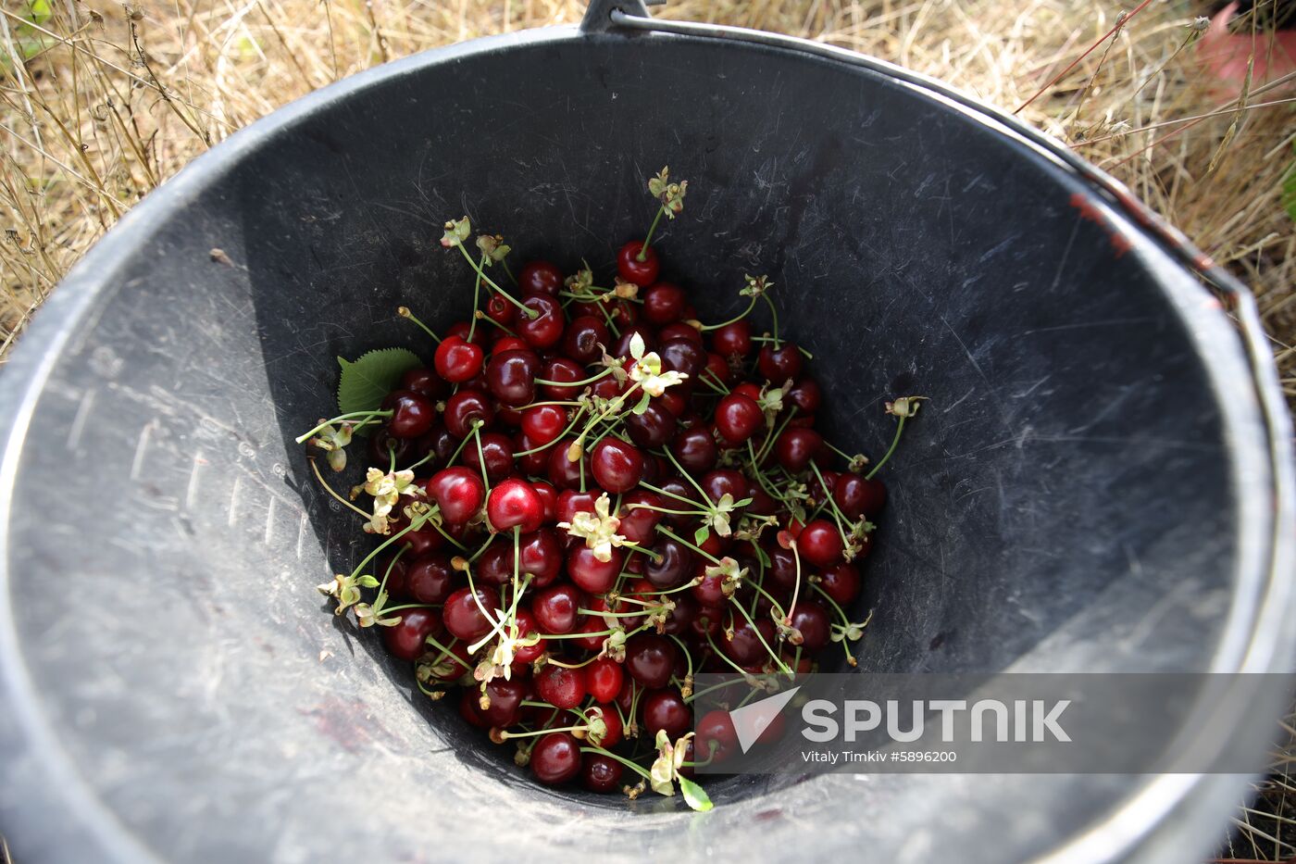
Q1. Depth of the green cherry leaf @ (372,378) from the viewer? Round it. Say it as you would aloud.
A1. Thirty-four centimetres.

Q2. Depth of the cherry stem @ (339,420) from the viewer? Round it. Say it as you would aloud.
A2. Thirty-two centimetres.

